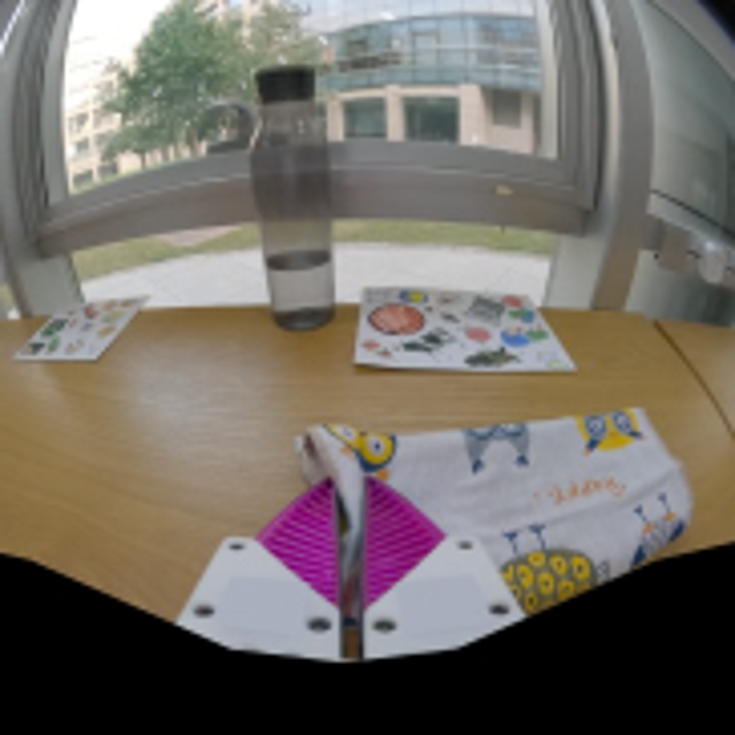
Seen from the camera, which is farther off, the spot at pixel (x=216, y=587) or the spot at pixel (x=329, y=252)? The spot at pixel (x=329, y=252)
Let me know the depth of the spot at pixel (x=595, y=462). 19.2 cm
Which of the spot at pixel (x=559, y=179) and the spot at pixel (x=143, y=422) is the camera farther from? The spot at pixel (x=559, y=179)
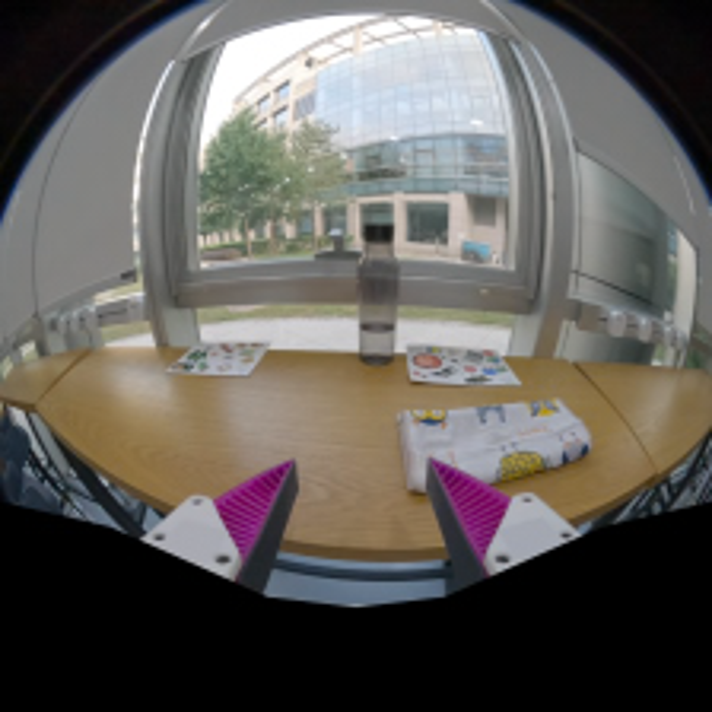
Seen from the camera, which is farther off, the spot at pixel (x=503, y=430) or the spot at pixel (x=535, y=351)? The spot at pixel (x=535, y=351)
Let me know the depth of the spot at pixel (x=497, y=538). 6.7 cm
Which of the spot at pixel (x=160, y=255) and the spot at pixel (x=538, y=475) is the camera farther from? The spot at pixel (x=160, y=255)
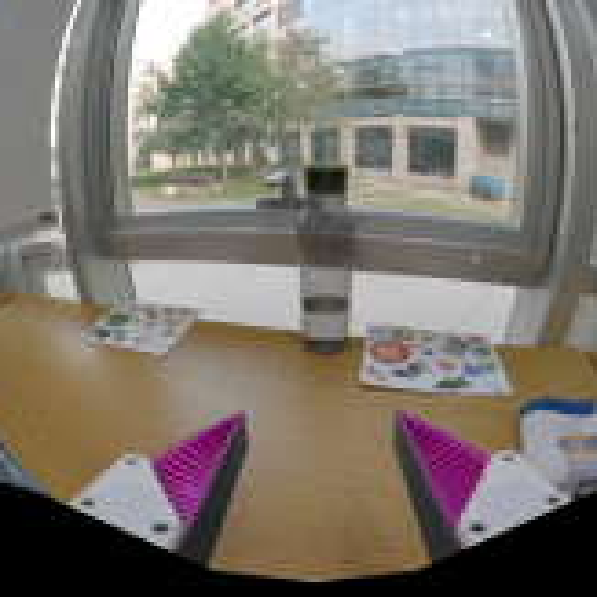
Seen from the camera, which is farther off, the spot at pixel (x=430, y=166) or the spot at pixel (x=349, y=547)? The spot at pixel (x=430, y=166)
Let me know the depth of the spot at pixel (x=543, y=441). 22.9 cm
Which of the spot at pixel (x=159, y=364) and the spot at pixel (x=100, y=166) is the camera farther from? The spot at pixel (x=100, y=166)
